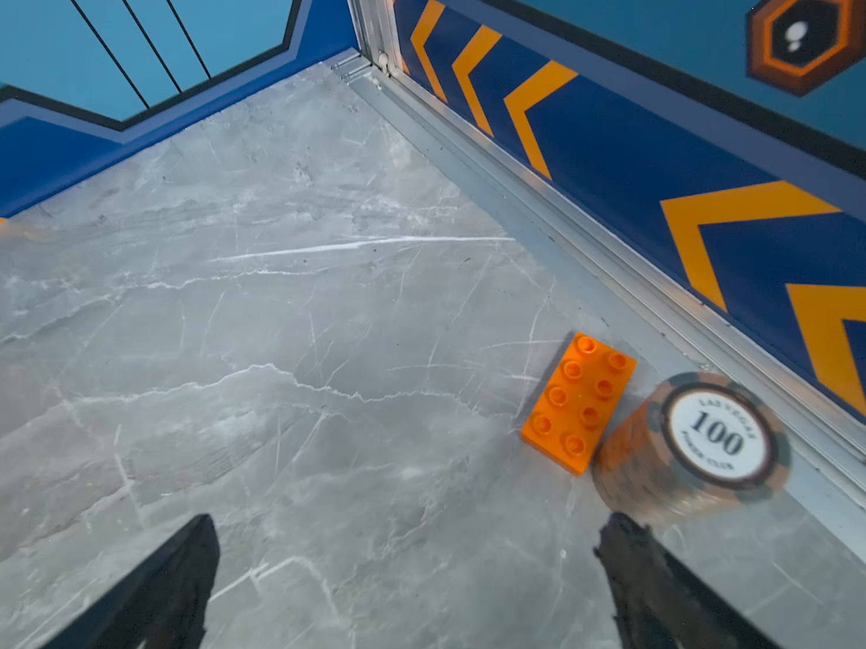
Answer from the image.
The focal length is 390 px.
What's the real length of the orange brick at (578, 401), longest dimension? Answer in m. About 0.065 m
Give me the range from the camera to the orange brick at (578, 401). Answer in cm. About 19.8 cm
